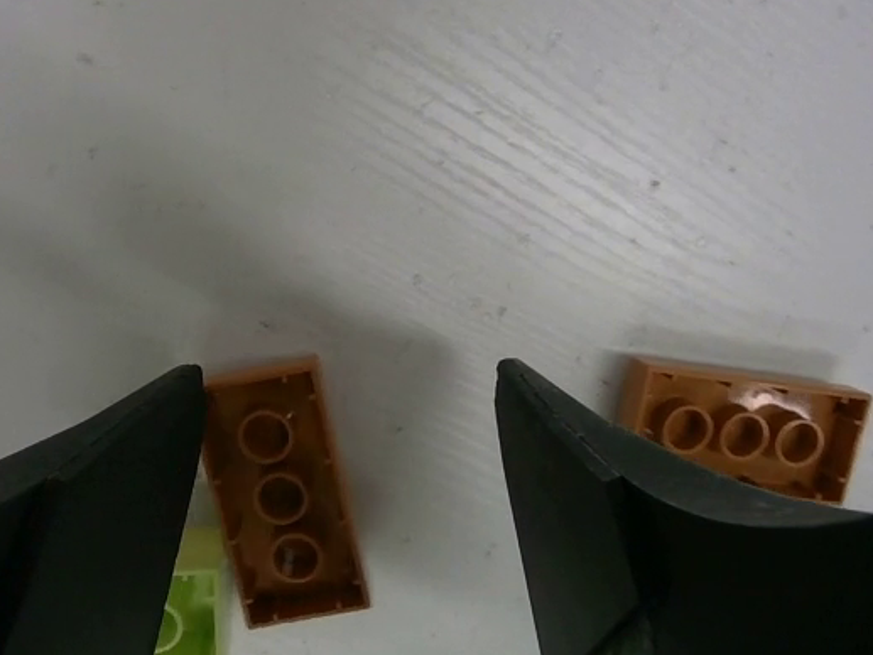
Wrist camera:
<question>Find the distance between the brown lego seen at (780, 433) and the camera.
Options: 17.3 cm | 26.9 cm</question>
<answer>17.3 cm</answer>
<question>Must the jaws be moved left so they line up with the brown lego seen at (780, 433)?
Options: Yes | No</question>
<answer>No</answer>
